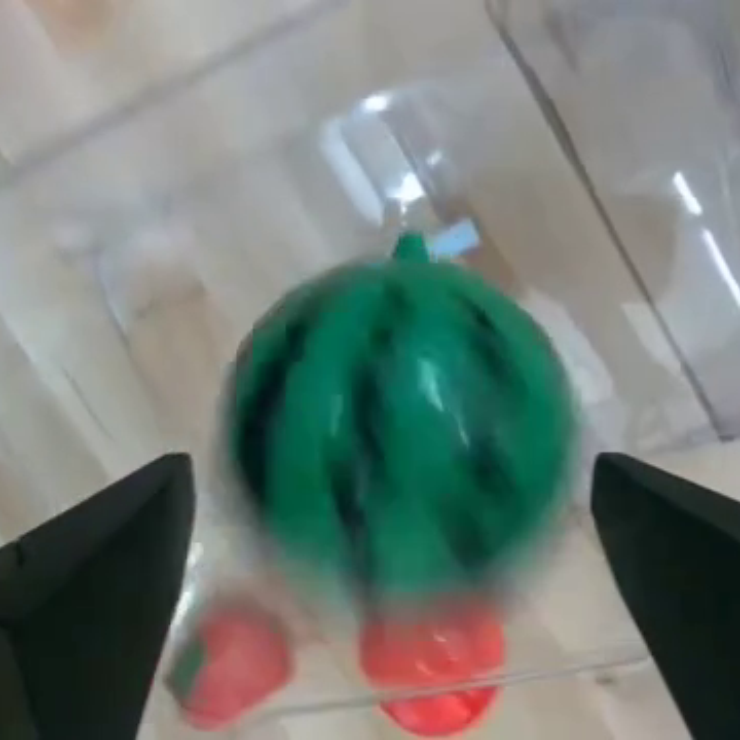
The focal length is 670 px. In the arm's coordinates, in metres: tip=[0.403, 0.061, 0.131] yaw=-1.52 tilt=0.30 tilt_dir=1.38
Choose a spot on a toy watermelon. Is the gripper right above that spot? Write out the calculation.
Toy watermelon: at (399, 401)
Spot straight below the gripper: (433, 435)
Offset right in the image ≈ -0.007 m
Offset up in the image ≈ 0.005 m
Image right, in the arm's axes = (cos(yaw), sin(yaw)) = (cos(-1.52), sin(-1.52)) = (0.051, -0.999)
Image up, in the arm's axes = (-sin(yaw), cos(yaw)) = (0.999, 0.051)
Move = offset right × image right + offset up × image up = -0.007 × (0.051, -0.999) + 0.005 × (0.999, 0.051) = (0.005, 0.007) m
Target = tip + move = (0.403, 0.061) + (0.005, 0.007) = (0.408, 0.068) m
Length of the move = √(0.005² + 0.007²) = 0.009 m
Lined up (within 0.02 m)? 0.009 < 0.02, so yes
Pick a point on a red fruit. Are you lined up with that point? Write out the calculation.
Red fruit: at (235, 658)
Spot straight below the gripper: (433, 435)
Offset right in the image ≈ -0.088 m
Offset up in the image ≈ -0.141 m
Image right, in the arm's axes = (cos(yaw), sin(yaw)) = (cos(-1.52), sin(-1.52)) = (0.051, -0.999)
Image up, in the arm's axes = (-sin(yaw), cos(yaw)) = (0.999, 0.051)
Move = offset right × image right + offset up × image up = -0.088 × (0.051, -0.999) + (-0.141) × (0.999, 0.051) = (-0.145, 0.081) m
Target = tip + move = (0.403, 0.061) + (-0.145, 0.081) = (0.258, 0.142) m
Length of the move = √((-0.145)² + 0.081²) = 0.166 m
Lined up (within 0.02 m)? 0.166 ≥ 0.02, so no
